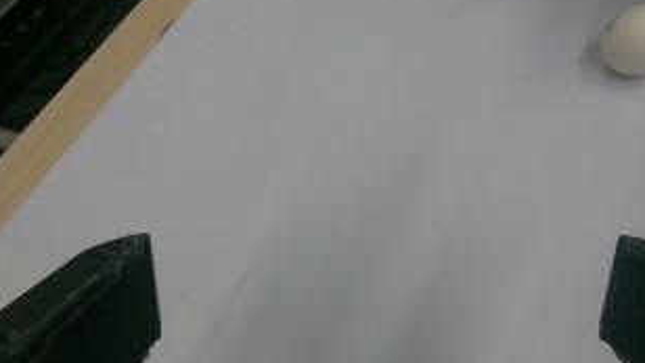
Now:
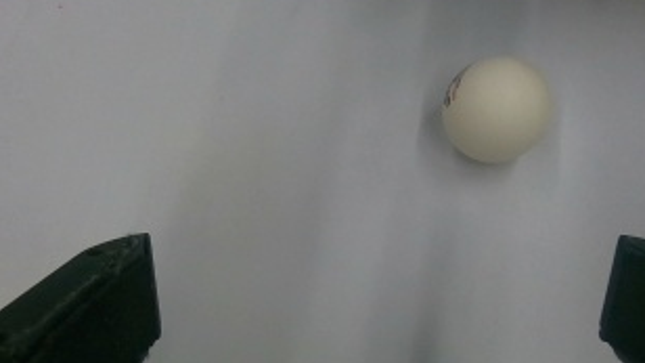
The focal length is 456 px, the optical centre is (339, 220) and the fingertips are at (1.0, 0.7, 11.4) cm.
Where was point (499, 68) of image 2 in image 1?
out of view
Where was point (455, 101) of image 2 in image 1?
[614, 27]
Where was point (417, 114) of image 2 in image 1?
[583, 43]
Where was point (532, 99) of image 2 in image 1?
out of view
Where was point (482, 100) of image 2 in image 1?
[632, 26]
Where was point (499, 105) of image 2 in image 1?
[643, 30]
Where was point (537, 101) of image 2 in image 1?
out of view
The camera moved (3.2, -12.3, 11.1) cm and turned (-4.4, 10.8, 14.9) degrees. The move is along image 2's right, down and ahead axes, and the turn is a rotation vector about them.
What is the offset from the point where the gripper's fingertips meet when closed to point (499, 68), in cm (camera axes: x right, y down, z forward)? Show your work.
Same point in image 1: out of view, so can't triangulate
Depth by eye ~ 16.2 cm
Right of the camera = (x - centre x) * depth / focal length = (499 - 339) * 16.2 / 456 = 5.7 cm
Down from the camera = (y - centre y) * depth / focal length = (68 - 220) * 16.2 / 456 = -5.4 cm
Offset = (right, down, depth) - fingertips = (5.7, -5.4, 16.2) - (1.0, 0.7, 11.4) = (4.7, -6.1, 4.8) cm
Between the fingers? no
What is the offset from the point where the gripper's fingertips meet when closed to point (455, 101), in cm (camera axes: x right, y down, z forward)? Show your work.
Same point in image 1: (614, 27)
Lens distortion: small
With the camera's turn undone = (614, 27) rotated by (4.4, -10.8, -14.9) degrees = (458, -50)
Shift in y = -50 - 101 = -151 px
Pixels from centre = -50 - 220 = -270 px
Depth = (focal length * move down - pixels from centre * move ahead) / shift = (456 * (-12.3) - (-270) * 11.1) / (-151) = (-5608.8 - (-2997)) / (-151) = -2611.8 / (-151) = 17.3 cm
Right of the camera = (x - centre x) * depth / focal length = (455 - 339) * 17.3 / 456 = 4.4 cm
Down from the camera = (y - centre y) * depth / focal length = (101 - 220) * 17.3 / 456 = -4.5 cm
Offset = (right, down, depth) - fingertips = (4.4, -4.5, 17.3) - (1.0, 0.7, 11.4) = (3.4, -5.2, 5.9) cm
Between the fingers? no
